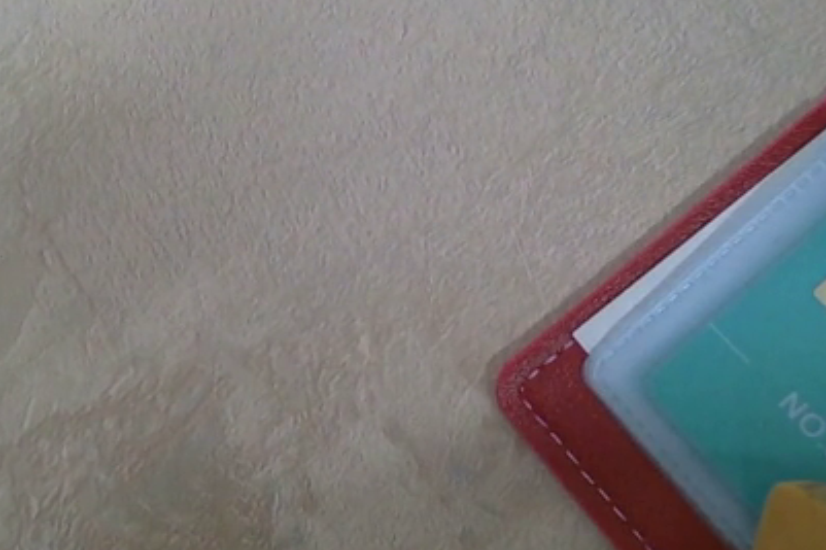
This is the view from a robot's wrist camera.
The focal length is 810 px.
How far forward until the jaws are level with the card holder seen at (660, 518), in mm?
Looks like 6 mm.
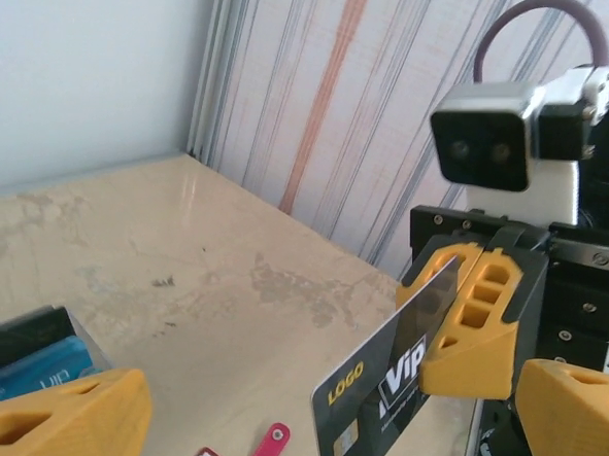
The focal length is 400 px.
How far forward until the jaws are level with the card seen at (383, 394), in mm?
Looks like 24 mm.
